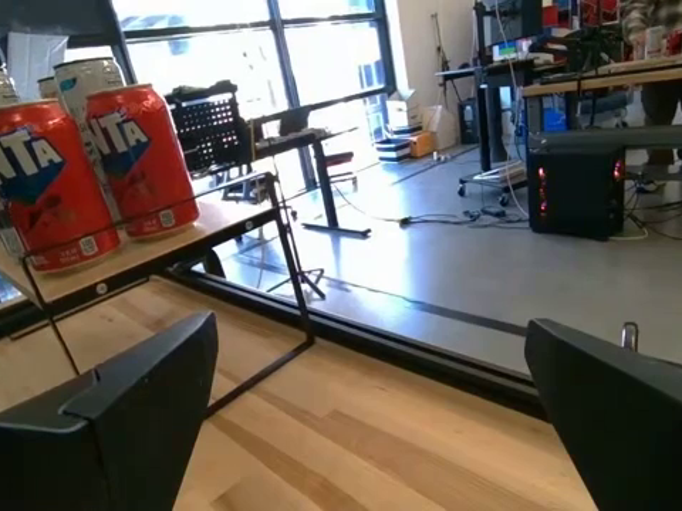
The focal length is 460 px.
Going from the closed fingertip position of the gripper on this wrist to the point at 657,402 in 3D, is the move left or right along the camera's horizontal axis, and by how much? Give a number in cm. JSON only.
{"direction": "right", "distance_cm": 3.9}

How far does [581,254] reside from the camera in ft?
8.495

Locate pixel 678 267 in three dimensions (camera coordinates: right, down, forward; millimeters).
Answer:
(1660, 59, 2250)

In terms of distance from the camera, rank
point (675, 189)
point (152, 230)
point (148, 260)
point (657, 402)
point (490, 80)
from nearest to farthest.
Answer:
point (657, 402), point (148, 260), point (152, 230), point (675, 189), point (490, 80)

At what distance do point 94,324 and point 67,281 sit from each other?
33.4 centimetres

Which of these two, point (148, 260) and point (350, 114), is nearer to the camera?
point (148, 260)

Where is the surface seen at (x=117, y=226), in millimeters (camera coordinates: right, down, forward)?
(-182, -24, 371)

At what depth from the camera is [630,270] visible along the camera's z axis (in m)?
2.312

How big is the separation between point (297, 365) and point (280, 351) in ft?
0.123

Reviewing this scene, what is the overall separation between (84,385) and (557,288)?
8.153ft

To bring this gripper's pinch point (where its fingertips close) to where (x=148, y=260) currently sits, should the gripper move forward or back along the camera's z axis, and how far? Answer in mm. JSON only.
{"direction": "forward", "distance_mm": 242}

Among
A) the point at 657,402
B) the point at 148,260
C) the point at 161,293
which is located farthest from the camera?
the point at 161,293

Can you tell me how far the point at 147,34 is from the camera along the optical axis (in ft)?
11.628

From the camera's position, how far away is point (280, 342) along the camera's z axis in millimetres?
489

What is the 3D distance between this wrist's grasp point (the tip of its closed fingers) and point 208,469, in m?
0.286

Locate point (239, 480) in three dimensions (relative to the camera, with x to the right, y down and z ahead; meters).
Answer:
(-0.071, 0.158, 0.320)

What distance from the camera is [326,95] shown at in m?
4.800

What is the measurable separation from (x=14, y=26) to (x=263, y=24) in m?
1.959

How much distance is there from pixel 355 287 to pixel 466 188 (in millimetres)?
2073

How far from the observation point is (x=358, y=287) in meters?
2.737

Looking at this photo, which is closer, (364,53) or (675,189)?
(675,189)

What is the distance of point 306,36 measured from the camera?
452.2 cm

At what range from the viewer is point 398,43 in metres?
5.072

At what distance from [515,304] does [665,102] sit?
64.15 inches

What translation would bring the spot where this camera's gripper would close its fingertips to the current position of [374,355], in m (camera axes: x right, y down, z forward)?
(0.022, 0.076, 0.324)

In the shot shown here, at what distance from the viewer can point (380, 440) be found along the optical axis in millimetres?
333

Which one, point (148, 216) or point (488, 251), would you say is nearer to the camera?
point (148, 216)
